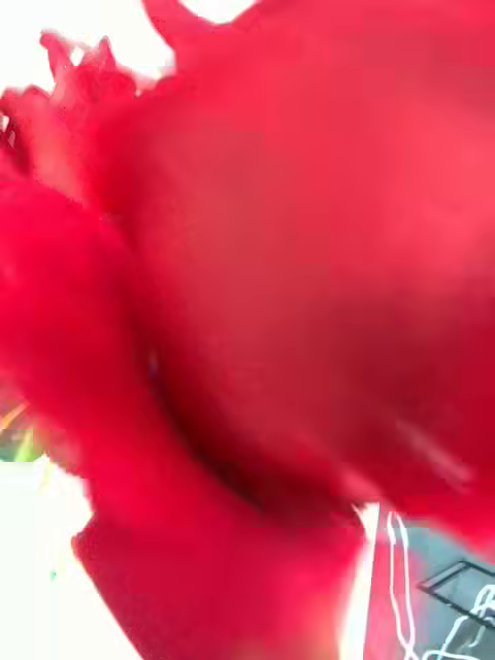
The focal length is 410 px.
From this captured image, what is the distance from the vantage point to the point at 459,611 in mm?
2396
